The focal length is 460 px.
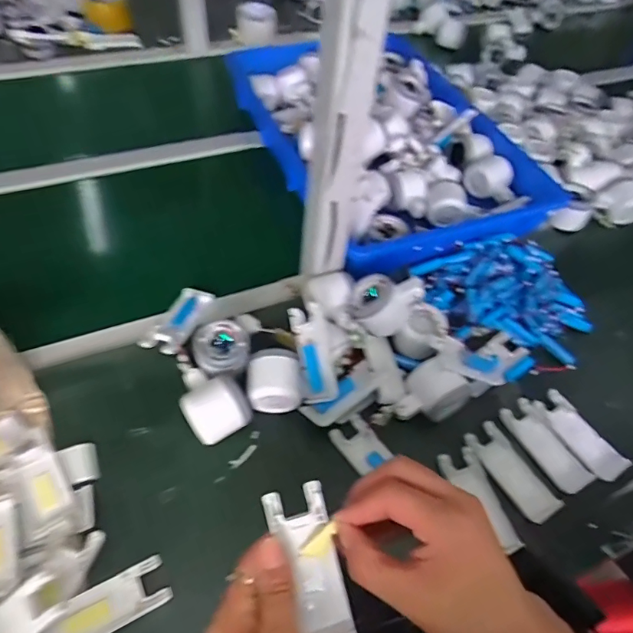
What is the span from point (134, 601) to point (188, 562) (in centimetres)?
5.5

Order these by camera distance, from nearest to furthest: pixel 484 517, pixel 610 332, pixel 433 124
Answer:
1. pixel 484 517
2. pixel 610 332
3. pixel 433 124

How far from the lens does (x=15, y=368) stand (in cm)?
49.9

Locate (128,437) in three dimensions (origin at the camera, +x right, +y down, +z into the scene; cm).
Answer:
(-19.8, 12.7, 48.6)

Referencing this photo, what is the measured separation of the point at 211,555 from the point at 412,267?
1.415 ft

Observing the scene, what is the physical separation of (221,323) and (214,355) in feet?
0.126

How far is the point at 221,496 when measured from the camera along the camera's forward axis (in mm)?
485

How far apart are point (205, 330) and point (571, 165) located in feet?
2.168

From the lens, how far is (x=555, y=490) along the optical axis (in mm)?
493

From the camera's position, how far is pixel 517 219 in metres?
0.698

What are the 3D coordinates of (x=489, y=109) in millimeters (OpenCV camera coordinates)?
(330, -395, 884)

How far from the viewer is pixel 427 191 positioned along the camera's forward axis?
712 mm

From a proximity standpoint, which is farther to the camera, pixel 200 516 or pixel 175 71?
pixel 175 71

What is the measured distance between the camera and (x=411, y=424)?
20.40 inches

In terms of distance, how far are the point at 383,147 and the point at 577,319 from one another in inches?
14.67

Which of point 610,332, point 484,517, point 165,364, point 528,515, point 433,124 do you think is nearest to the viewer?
point 484,517

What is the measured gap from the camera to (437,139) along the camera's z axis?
0.789 metres

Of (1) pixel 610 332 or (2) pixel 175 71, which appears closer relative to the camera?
(1) pixel 610 332

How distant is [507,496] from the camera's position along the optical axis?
1.584 ft

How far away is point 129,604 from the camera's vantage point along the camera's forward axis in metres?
0.398

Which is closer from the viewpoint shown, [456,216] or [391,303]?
[391,303]

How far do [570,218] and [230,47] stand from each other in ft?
2.753

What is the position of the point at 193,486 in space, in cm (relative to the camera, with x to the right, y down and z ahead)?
(-12.8, 17.6, 47.9)
